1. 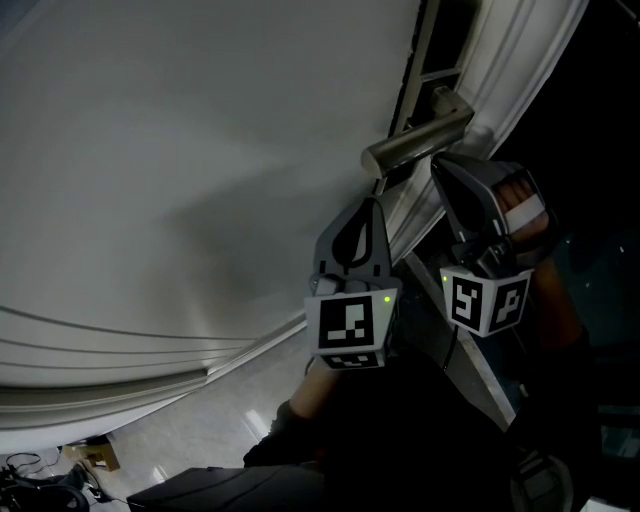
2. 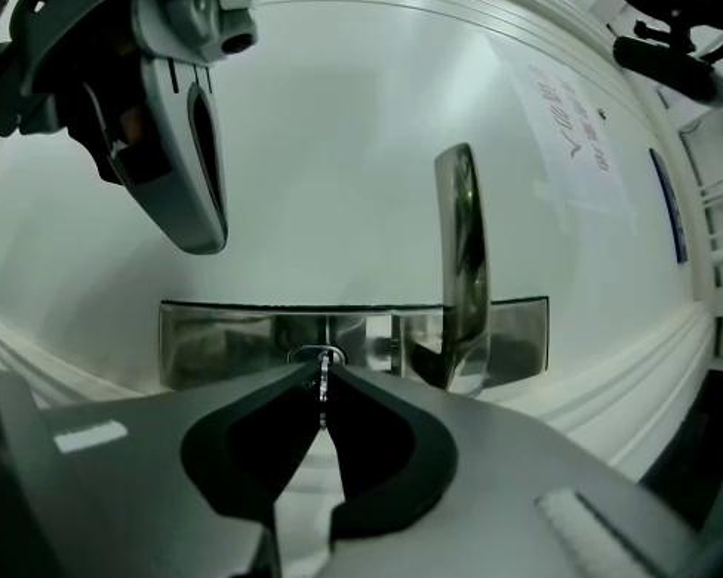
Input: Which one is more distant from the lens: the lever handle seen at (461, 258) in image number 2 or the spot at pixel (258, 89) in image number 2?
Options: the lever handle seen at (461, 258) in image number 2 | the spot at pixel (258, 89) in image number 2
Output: the spot at pixel (258, 89) in image number 2
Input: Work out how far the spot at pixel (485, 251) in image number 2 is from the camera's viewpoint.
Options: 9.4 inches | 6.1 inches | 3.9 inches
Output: 3.9 inches
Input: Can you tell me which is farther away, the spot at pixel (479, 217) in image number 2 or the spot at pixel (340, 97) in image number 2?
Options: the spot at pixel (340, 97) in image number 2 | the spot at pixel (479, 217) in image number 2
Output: the spot at pixel (340, 97) in image number 2
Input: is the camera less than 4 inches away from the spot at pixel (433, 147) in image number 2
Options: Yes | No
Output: No
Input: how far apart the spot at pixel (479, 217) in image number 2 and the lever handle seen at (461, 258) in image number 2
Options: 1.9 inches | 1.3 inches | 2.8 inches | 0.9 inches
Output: 0.9 inches
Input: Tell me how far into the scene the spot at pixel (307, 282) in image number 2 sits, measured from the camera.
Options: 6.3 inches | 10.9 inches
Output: 6.3 inches
